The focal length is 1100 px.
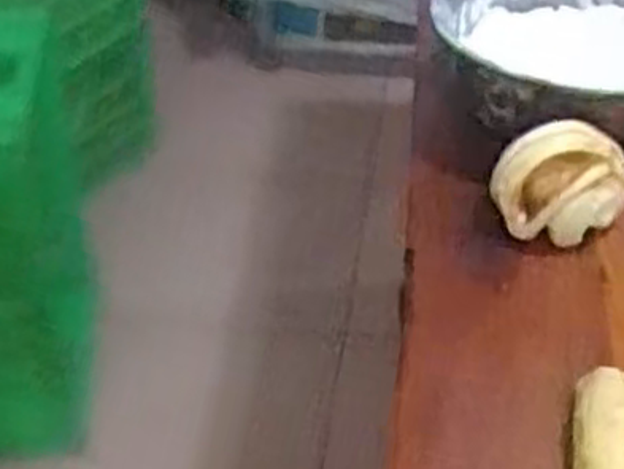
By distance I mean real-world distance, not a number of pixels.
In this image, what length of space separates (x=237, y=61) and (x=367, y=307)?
2.709ft

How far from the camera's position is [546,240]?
703mm

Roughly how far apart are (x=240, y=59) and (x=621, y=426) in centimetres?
189.3

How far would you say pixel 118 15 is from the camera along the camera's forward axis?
5.896 feet

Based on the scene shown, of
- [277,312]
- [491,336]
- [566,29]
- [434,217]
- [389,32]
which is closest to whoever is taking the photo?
[491,336]

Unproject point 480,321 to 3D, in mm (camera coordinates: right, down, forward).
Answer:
(104, 54, 674)

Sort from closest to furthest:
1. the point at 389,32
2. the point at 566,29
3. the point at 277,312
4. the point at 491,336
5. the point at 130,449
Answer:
the point at 491,336 < the point at 566,29 < the point at 130,449 < the point at 277,312 < the point at 389,32

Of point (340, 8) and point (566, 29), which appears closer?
point (566, 29)

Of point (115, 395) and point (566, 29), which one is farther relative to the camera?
point (115, 395)

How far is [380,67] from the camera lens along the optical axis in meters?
2.287

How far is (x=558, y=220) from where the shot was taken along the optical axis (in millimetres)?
698

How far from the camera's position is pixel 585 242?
0.705 meters

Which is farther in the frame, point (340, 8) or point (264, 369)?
point (340, 8)

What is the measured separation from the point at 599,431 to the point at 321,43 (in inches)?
75.51

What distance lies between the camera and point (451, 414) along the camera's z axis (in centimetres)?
61.0

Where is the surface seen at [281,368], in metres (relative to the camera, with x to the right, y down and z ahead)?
(-0.046, 0.206, 1.701)

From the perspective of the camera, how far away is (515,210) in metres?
0.711

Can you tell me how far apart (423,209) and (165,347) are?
1051 mm

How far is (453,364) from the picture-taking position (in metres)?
0.647

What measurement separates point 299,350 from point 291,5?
3.109ft

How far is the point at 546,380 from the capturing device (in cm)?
62.5

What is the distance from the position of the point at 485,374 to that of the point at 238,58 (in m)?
1.794

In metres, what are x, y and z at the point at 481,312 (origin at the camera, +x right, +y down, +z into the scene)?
(0.106, 0.049, 0.682)
